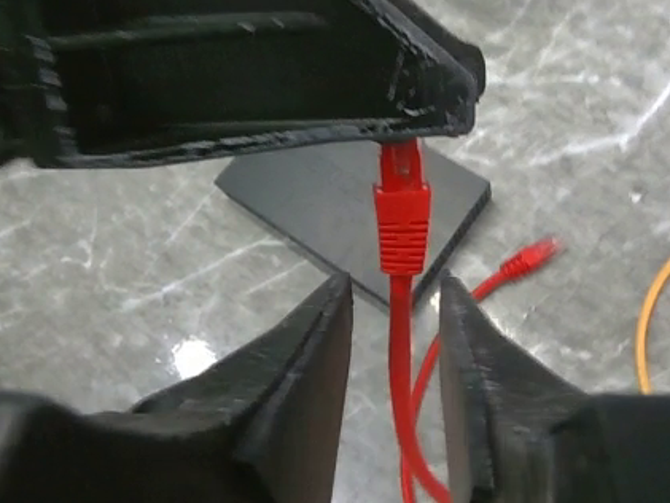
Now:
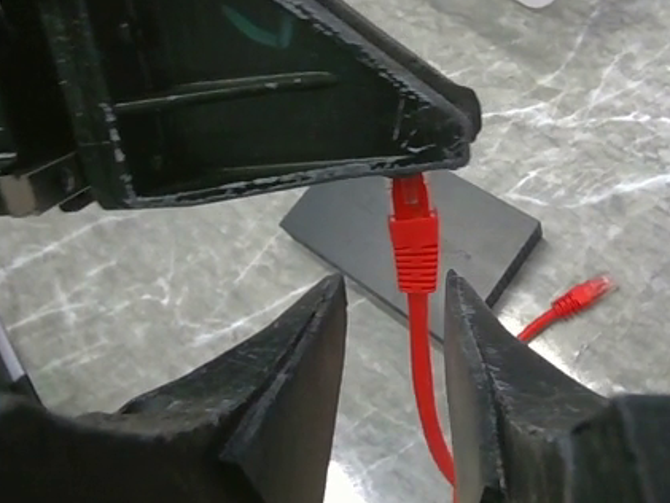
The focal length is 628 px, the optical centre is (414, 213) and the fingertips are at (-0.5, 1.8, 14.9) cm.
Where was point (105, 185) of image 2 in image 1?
[36, 139]
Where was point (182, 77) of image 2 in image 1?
[135, 9]
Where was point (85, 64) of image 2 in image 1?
out of view
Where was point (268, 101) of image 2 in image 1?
[241, 45]
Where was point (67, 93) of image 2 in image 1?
out of view
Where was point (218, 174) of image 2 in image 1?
[178, 130]
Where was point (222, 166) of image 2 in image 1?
[182, 121]
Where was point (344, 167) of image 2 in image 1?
[329, 129]
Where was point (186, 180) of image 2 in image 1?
[139, 137]
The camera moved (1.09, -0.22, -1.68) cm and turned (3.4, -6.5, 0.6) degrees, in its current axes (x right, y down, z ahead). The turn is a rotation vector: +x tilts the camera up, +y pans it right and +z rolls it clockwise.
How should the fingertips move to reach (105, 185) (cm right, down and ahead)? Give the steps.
In image 1: (36, 139)
Lens distortion: too large to triangulate
Estimated depth ≈ 14.1 cm
Right of the camera = (x - centre x) · depth / focal length = (105 - 414) · 14.1 / 628 = -6.9 cm
Down from the camera = (y - centre y) · depth / focal length = (185 - 213) · 14.1 / 628 = -0.6 cm
From the fingertips = (right, down, depth) - fingertips = (-6.9, -0.6, 14.1) - (-0.5, 1.8, 14.9) = (-6.4, -2.4, -0.8) cm
Is that point where the fingertips would close? no
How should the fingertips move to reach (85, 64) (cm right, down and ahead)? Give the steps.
In image 1: out of view, so can't triangulate
Estimated depth ≈ 13.0 cm
Right of the camera = (x - centre x) · depth / focal length = (85 - 414) · 13.0 / 628 = -6.8 cm
Down from the camera = (y - centre y) · depth / focal length = (64 - 213) · 13.0 / 628 = -3.1 cm
From the fingertips = (right, down, depth) - fingertips = (-6.8, -3.1, 13.0) - (-0.5, 1.8, 14.9) = (-6.3, -4.9, -1.9) cm
Is that point where the fingertips would close? no
